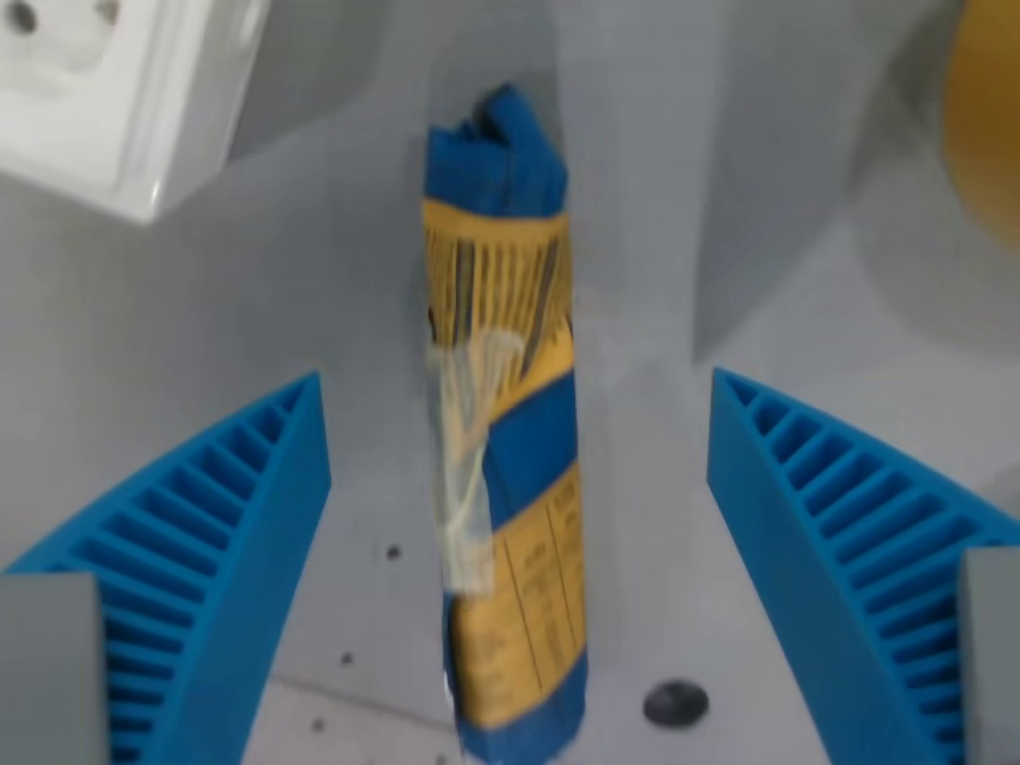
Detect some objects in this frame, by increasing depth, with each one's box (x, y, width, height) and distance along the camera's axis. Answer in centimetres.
white power outlet: [0, 0, 269, 222], 14.7 cm
blue and yellow wrapper: [424, 88, 164, 677], 17.1 cm
yellow round object: [945, 0, 75, 245], 18.3 cm

